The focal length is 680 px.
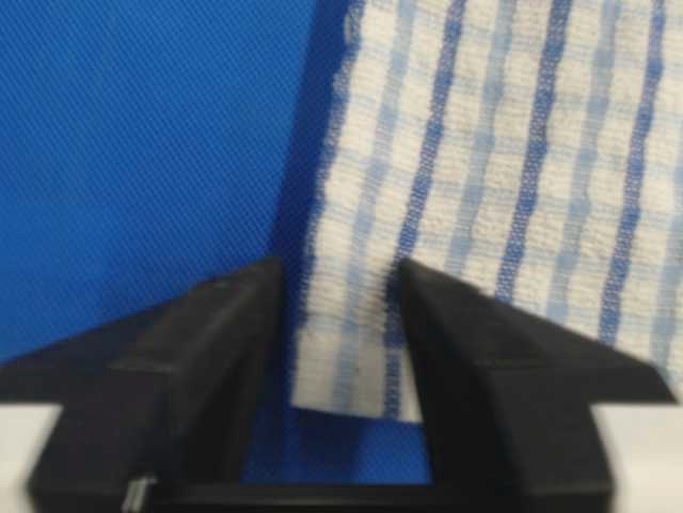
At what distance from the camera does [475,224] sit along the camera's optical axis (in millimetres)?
171

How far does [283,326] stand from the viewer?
16.5cm

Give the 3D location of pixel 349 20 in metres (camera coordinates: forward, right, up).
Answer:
(0.168, 0.005, 0.057)

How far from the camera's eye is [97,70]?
16.7cm

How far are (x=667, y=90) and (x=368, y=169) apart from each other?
0.272ft

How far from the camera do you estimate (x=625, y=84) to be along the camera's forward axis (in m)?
0.18

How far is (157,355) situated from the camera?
0.321ft

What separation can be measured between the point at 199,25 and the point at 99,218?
0.05m

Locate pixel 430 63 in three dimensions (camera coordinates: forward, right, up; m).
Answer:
(0.172, 0.026, 0.048)

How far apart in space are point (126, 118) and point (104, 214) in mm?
24

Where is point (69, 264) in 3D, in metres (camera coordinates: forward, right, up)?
(0.163, -0.062, -0.003)

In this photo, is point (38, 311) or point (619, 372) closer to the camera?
point (619, 372)

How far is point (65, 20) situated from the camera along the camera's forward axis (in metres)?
0.17

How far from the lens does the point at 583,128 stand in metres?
0.17

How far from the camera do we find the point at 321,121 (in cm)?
16.9

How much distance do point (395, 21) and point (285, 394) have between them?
0.10 m

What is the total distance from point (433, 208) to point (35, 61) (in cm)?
10.5

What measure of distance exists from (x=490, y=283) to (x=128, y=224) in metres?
0.09

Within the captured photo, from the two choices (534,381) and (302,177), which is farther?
(302,177)

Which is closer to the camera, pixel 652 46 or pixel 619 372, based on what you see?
pixel 619 372

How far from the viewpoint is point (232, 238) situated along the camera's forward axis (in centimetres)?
16.6
